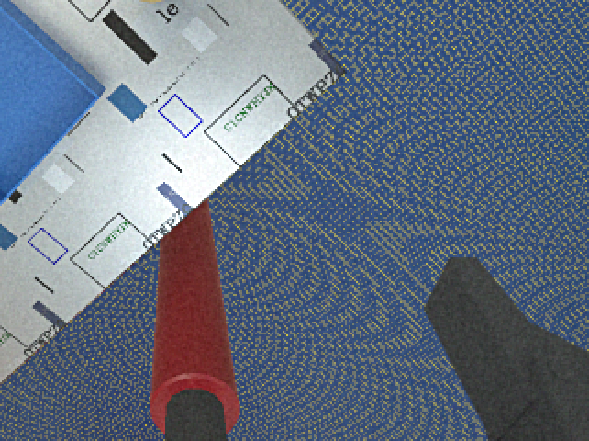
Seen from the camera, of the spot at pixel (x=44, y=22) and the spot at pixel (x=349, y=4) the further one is the spot at pixel (x=349, y=4).
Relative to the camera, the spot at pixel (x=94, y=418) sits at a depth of 1449 millimetres.
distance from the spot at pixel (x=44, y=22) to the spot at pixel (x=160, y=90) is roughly 109 millimetres
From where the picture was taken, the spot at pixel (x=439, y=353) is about 1570 millimetres away.
